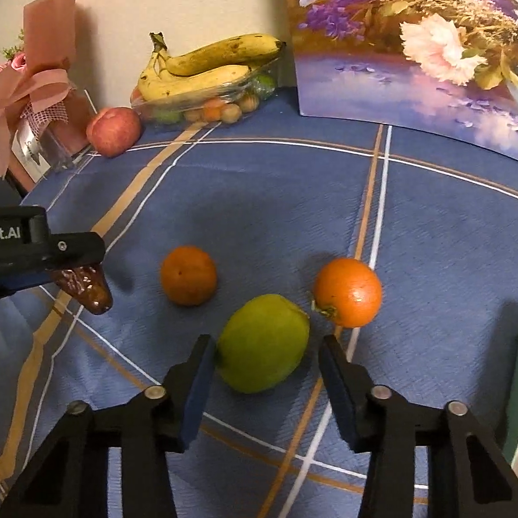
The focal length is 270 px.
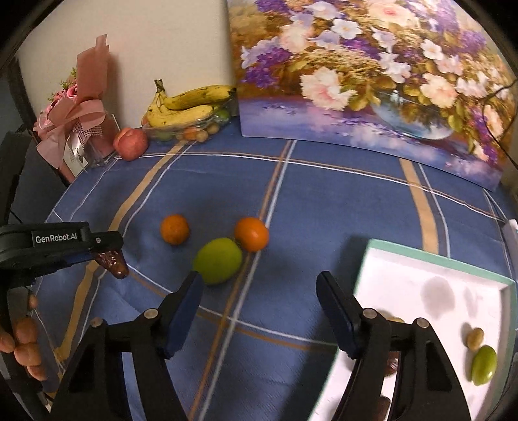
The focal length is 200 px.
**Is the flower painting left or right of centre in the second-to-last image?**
right

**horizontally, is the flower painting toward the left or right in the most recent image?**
right

